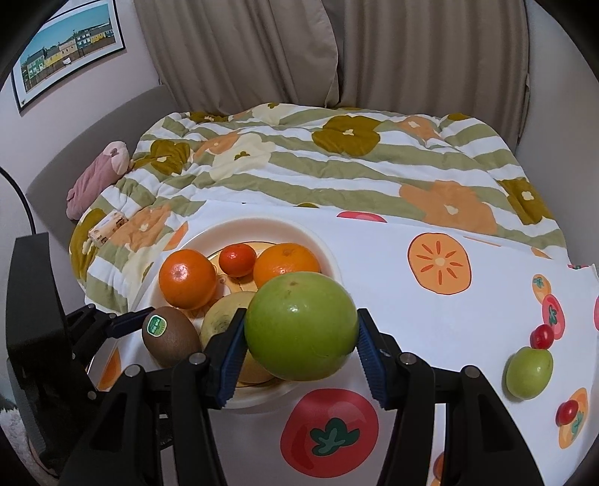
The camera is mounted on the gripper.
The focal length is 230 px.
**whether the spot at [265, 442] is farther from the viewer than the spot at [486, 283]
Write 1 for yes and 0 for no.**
0

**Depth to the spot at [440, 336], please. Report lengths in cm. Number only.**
17.5

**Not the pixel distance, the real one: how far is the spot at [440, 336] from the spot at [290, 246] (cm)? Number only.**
16.3

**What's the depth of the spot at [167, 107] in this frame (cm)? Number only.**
103.8

